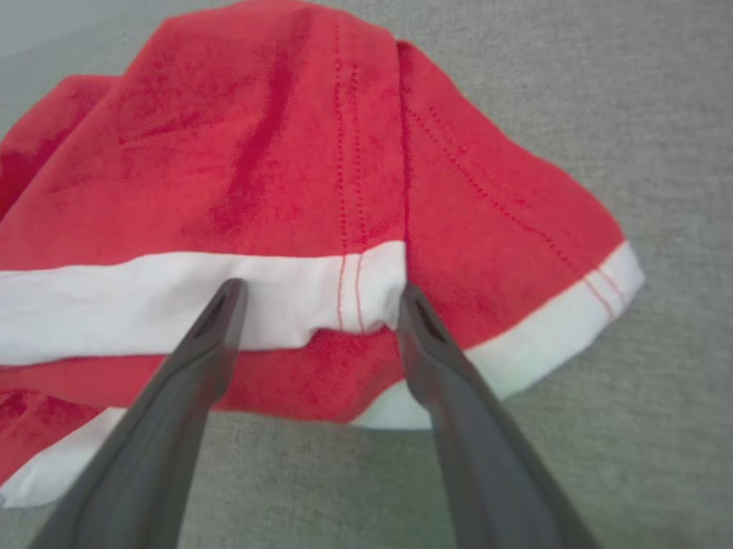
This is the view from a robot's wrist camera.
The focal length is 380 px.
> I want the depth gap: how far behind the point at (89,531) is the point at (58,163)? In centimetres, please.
6.7 centimetres.
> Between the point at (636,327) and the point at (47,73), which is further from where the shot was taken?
The point at (47,73).
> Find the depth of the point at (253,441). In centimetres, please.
11.3 centimetres.
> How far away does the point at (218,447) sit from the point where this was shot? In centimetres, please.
11.5 centimetres.
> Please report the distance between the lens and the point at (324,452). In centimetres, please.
10.8 centimetres.
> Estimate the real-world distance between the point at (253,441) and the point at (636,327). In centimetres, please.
11.2 centimetres.
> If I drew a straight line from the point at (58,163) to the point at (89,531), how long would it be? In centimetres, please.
12.0 centimetres.
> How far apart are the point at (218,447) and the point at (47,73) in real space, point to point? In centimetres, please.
31.1 centimetres.
